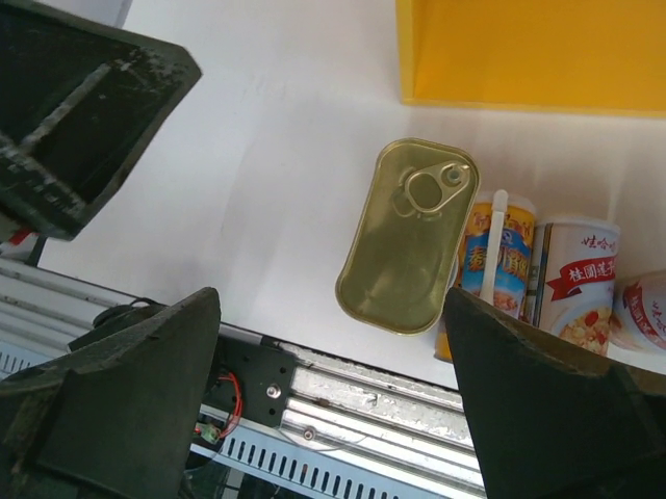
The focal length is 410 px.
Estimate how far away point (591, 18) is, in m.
0.40
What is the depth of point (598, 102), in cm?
38.6
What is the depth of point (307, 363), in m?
0.40
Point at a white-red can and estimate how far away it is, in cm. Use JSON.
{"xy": [572, 269], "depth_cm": 31.2}
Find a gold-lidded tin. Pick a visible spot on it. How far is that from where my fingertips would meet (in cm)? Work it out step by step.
Where the fingertips would meet: pixel (331, 295), depth ≈ 14.9 cm
Gold-lidded tin: pixel (391, 286), depth ≈ 20.8 cm
Forward = object depth − fingertip depth = 20.8 − 14.9 = 5.9 cm
Right of the fingertips ≈ 3.0 cm
Down from the fingertips ≈ 0.2 cm
Distance = √(forward² + right² + down²) = √(5.9² + 3.0² + 0.2²) = 6.6 cm
